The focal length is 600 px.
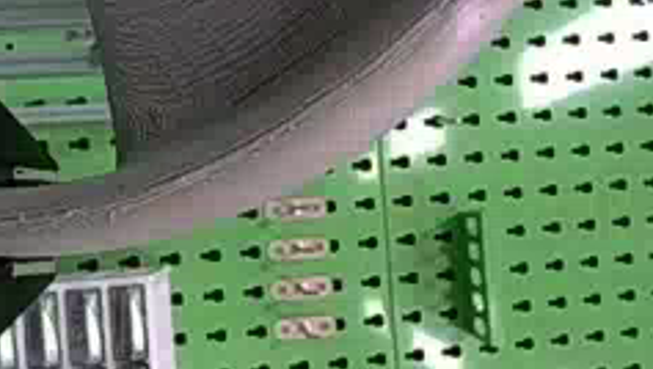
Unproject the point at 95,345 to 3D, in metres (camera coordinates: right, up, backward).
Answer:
(-0.223, -0.155, -0.553)

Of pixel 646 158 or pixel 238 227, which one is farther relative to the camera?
pixel 646 158

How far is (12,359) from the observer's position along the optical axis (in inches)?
21.36

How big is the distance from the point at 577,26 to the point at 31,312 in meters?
0.753

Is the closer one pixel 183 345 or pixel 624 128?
pixel 183 345

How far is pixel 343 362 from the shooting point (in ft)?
2.461

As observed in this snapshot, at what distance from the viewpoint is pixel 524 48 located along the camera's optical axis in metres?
0.810

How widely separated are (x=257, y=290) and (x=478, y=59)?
41.5 cm

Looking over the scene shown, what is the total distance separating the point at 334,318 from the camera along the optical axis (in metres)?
0.745

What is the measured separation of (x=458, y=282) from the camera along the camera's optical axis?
2.520 feet

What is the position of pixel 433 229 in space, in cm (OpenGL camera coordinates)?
(13.7, -5.9, -77.4)

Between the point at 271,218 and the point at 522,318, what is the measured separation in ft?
1.159

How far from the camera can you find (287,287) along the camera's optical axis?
738 mm

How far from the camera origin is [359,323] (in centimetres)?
74.9

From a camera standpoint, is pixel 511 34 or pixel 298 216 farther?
pixel 511 34

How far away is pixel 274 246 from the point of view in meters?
0.740

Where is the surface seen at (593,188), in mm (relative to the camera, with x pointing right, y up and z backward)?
(354, -7, -809)

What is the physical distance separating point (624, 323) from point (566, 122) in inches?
11.02

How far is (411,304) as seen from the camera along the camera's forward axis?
0.762 metres

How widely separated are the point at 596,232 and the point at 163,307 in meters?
0.567

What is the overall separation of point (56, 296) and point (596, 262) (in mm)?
671
